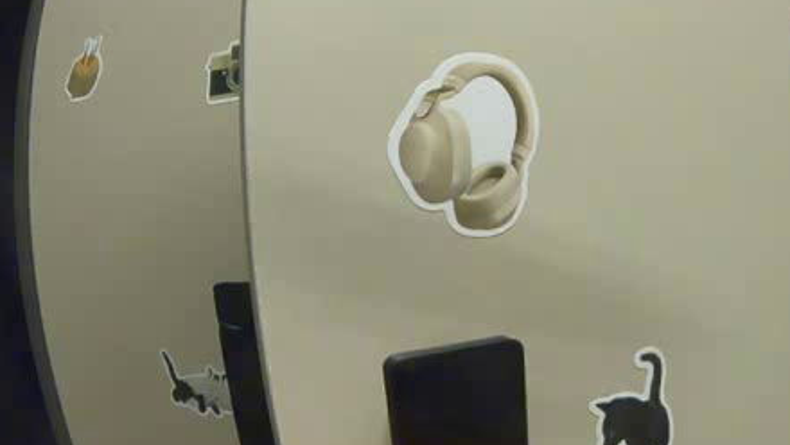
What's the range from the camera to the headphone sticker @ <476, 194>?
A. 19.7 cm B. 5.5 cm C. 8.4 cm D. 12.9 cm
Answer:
D.
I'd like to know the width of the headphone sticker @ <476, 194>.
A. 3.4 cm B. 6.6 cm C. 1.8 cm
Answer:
A.
